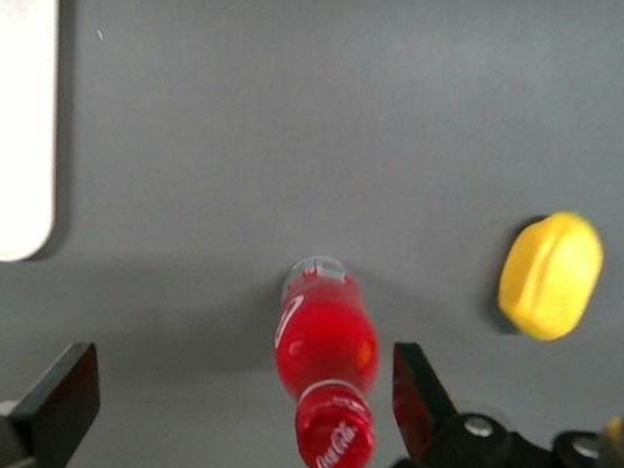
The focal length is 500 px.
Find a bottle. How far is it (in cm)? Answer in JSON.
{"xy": [324, 342], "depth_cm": 23.2}
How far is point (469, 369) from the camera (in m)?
0.358
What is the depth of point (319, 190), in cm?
35.4
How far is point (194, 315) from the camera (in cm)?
36.3
